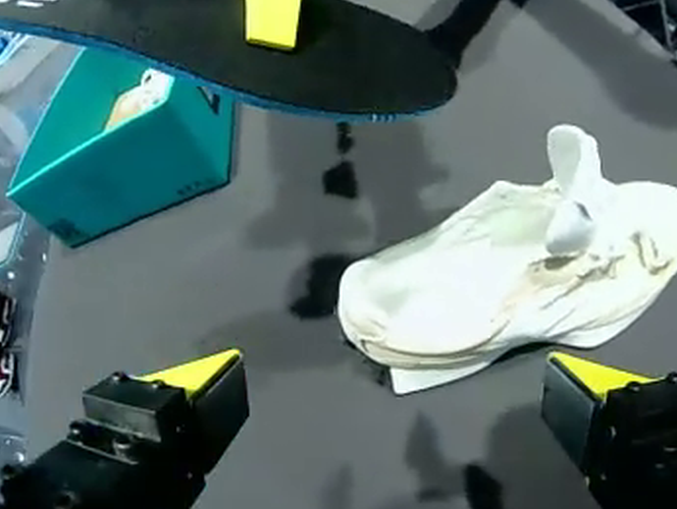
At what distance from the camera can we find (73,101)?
1.899ft

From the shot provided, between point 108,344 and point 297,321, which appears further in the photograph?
point 108,344

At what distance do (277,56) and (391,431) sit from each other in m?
0.268

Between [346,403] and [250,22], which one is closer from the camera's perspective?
[250,22]

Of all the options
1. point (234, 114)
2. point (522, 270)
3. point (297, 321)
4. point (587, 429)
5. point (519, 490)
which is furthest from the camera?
point (234, 114)

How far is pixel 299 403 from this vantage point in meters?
0.334

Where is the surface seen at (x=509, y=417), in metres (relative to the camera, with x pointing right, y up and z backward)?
(0.121, -0.125, -0.275)

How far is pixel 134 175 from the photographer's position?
0.443m

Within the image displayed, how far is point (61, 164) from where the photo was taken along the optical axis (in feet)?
1.320

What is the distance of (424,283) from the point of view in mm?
261

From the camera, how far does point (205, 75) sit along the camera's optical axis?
135mm

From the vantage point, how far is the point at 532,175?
1.188 feet

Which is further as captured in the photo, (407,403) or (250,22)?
(407,403)

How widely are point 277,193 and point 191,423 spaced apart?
0.388 meters

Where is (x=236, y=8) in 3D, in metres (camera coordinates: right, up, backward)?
(-0.049, 0.103, -0.154)

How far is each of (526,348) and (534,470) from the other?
0.320ft

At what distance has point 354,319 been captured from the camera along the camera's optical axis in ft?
0.782

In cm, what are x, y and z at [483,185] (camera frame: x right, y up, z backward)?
(13.8, 6.5, -37.5)

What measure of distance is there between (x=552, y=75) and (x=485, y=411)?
38.8 centimetres

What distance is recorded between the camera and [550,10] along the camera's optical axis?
0.481m

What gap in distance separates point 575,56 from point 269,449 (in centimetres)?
55.7

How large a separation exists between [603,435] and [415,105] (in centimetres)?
15.2

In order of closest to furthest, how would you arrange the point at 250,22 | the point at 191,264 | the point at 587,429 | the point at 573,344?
the point at 587,429, the point at 250,22, the point at 573,344, the point at 191,264
